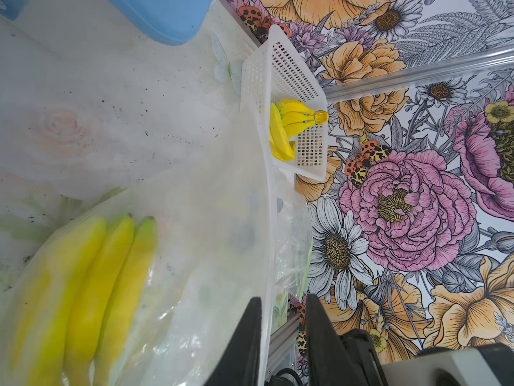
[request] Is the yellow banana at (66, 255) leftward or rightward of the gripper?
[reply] I'm going with left.
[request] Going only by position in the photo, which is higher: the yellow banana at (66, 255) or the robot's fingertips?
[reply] The yellow banana at (66, 255) is higher in the photo.
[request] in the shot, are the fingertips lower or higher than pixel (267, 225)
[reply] The fingertips are lower in the shot.
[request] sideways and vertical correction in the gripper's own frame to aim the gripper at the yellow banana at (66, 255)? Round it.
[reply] Shift 0.21m to the left and 0.06m down.
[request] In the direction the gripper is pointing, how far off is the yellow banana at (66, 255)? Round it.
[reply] 0.09m ahead.
